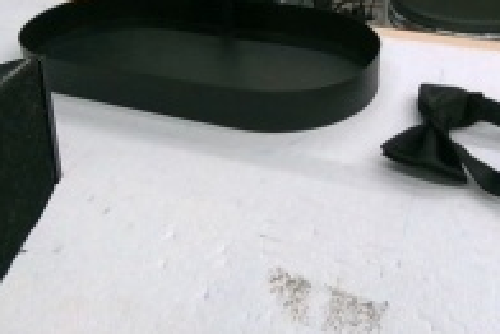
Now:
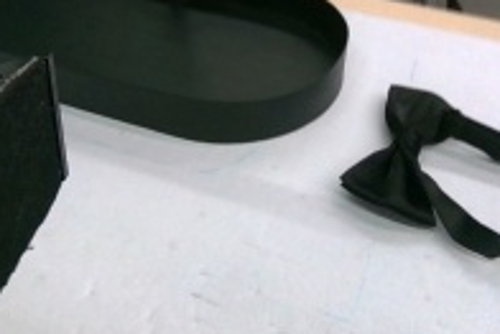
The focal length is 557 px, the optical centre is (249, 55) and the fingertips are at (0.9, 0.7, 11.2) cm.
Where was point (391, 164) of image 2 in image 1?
[425, 137]
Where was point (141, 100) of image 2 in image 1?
[204, 97]
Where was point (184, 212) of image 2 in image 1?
[248, 180]
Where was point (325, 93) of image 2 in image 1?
[361, 91]
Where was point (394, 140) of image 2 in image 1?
[426, 119]
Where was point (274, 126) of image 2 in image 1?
[319, 116]
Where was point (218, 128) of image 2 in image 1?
[270, 118]
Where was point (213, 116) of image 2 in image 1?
[263, 106]
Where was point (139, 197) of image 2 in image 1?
[207, 171]
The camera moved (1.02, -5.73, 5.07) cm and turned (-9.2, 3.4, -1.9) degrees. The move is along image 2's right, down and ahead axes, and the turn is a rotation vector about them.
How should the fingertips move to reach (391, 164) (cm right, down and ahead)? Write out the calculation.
Same point in image 1: (425, 137)
Lens distortion: small
Without the rotation = (425, 137) rotated by (9.2, -3.4, 1.9) degrees = (386, 51)
Disparity in y = 51 − 164 = -113 px
Pixels from centre = 51 − 55 = -4 px
Depth = (focal length × move down − pixels from centre × move ahead) ÷ disparity = (557 × (-5.73) − (-4) × 5.07) ÷ (-113) = (-3191.61 − (-20.28)) ÷ (-113) = -3171.33 ÷ (-113) = 28.1 cm
Right of the camera = (x − centre x) × depth ÷ focal length = (391 − 249) × 28.1 ÷ 557 = 7.2 cm
Down from the camera = (y − centre y) × depth ÷ focal length = (164 − 55) × 28.1 ÷ 557 = 5.5 cm
Offset = (right, down, depth) − fingertips = (7.2, 5.5, 28.1) − (0.9, 0.7, 11.2) = (6.3, 4.8, 16.9) cm
Between the fingers? no
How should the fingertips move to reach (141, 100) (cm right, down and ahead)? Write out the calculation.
Same point in image 1: (204, 97)
Lens distortion: small
Without the rotation = (204, 97) rotated by (9.2, -3.4, 1.9) degrees = (171, 5)
Disparity in y = 5 − 100 = -95 px
Pixels from centre = 5 − 55 = -50 px
Depth = (focal length × move down − pixels from centre × move ahead) ÷ disparity = (557 × (-5.73) − (-50) × 5.07) ÷ (-95) = (-3191.61 − (-253.5)) ÷ (-95) = -2938.11 ÷ (-95) = 30.9 cm
Right of the camera = (x − centre x) × depth ÷ focal length = (141 − 249) × 30.9 ÷ 557 = -6.0 cm
Down from the camera = (y − centre y) × depth ÷ focal length = (100 − 55) × 30.9 ÷ 557 = 2.5 cm
Offset = (right, down, depth) − fingertips = (-6.0, 2.5, 30.9) − (0.9, 0.7, 11.2) = (-6.9, 1.8, 19.7) cm
Between the fingers? no
